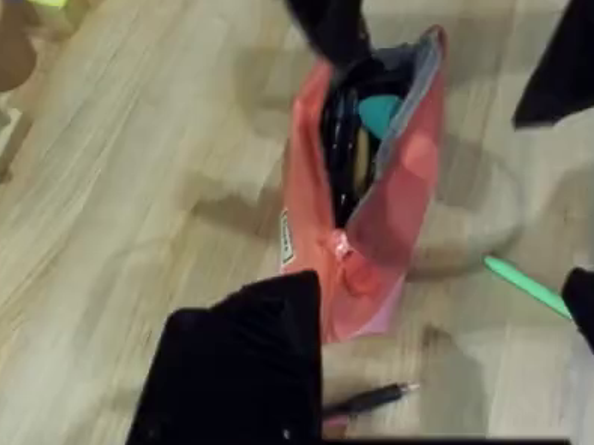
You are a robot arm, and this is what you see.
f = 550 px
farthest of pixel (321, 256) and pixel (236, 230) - pixel (236, 230)
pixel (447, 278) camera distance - 39.9cm
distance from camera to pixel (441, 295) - 39.4cm
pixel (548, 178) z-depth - 43.2cm
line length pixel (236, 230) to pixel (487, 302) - 19.2cm
